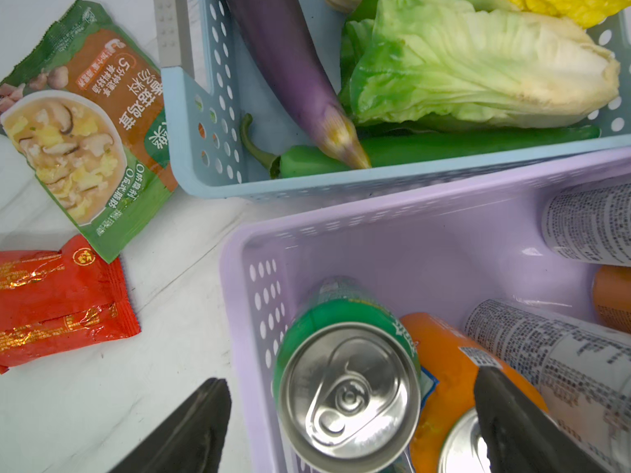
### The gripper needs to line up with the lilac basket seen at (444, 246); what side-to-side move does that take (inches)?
Measured sideways from the fingers, the position of the lilac basket seen at (444, 246) is 3.5 in to the right.

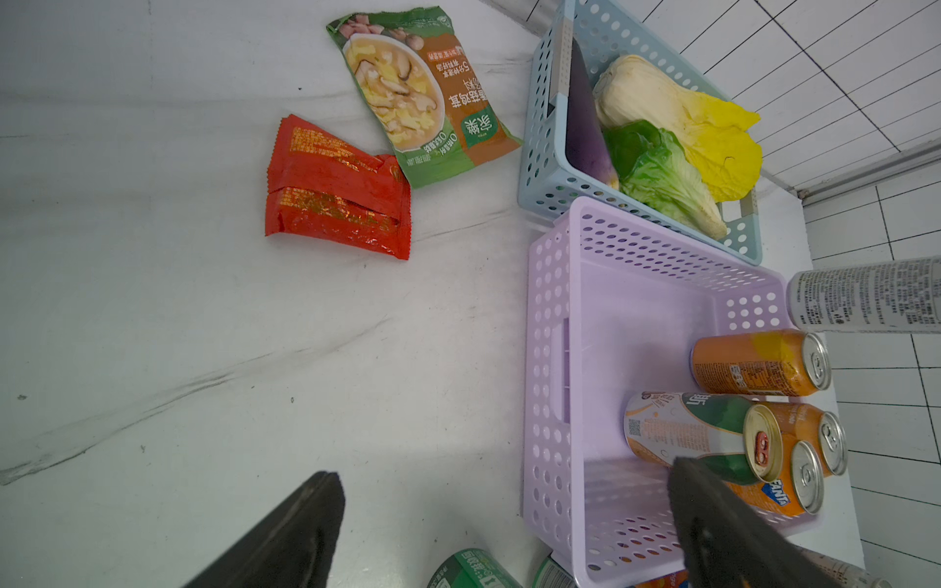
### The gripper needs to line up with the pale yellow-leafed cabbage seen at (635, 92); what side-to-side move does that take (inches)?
Measured sideways from the fingers, the position of the pale yellow-leafed cabbage seen at (635, 92) is 6.2 in to the right.

